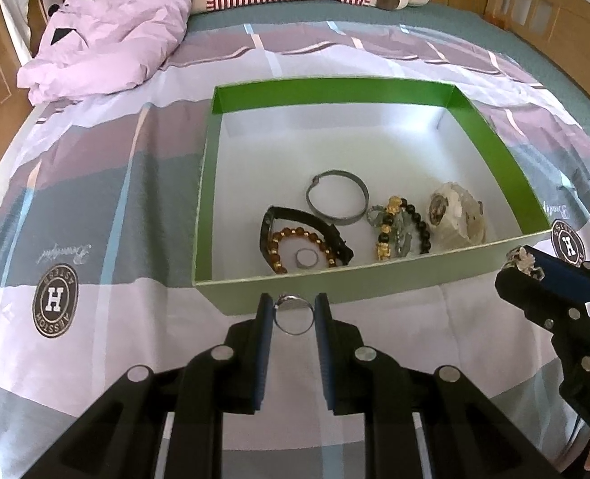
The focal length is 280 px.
Quick check: how far is the spot at (264, 27) from the spot at (395, 244)? Answer in centimeters.
=> Roughly 56.2 cm.
Out of the spot at (432, 285) and the spot at (261, 141), which is closer in?
=> The spot at (432, 285).
Which one is closer up, the spot at (190, 164) or the spot at (264, 27)?
=> The spot at (190, 164).
Please report the distance between the lens and the spot at (178, 54). Answer in centimeters.
=> Roughly 44.6 cm.
